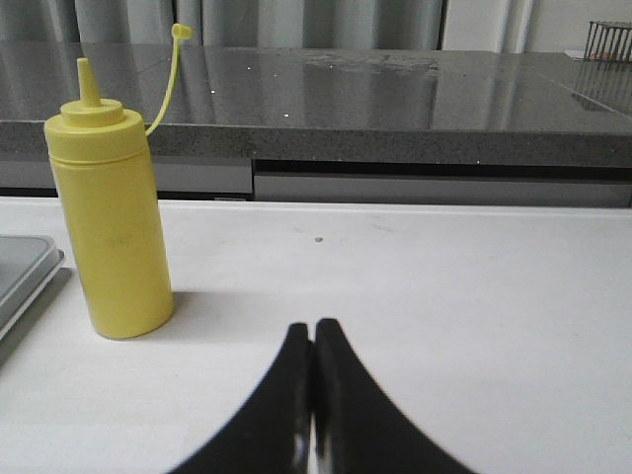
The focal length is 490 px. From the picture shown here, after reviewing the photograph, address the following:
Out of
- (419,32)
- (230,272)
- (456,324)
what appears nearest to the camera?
(456,324)

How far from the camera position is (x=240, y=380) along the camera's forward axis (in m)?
0.339

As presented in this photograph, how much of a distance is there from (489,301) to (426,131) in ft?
0.687

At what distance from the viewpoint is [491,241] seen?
1.689 feet

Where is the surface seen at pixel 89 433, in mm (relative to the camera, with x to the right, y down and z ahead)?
(-137, 127, 300)

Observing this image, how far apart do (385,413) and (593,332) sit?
38.0 centimetres

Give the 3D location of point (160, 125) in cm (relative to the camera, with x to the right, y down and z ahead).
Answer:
(-17.1, -11.2, 54.8)

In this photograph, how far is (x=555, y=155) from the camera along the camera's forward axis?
0.548 metres

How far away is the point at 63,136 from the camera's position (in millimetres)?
299

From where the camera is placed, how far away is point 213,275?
1.493 ft

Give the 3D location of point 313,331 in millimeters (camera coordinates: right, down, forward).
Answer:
(0, 74, 339)

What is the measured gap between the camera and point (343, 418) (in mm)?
74

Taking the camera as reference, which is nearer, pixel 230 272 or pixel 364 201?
pixel 230 272

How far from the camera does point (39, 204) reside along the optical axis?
0.581 metres

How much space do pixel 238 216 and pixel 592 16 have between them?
93.0 centimetres

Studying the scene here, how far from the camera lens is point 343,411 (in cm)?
7.6

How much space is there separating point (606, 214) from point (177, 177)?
51.0 cm

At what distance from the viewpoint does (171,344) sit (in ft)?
1.214

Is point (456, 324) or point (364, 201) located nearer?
point (456, 324)

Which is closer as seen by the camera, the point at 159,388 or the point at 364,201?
the point at 159,388

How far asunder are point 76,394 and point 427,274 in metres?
0.304

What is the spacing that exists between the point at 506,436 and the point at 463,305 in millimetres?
131

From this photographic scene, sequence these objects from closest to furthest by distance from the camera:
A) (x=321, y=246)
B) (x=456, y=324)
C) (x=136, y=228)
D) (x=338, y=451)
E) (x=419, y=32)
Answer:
(x=338, y=451) < (x=136, y=228) < (x=456, y=324) < (x=321, y=246) < (x=419, y=32)
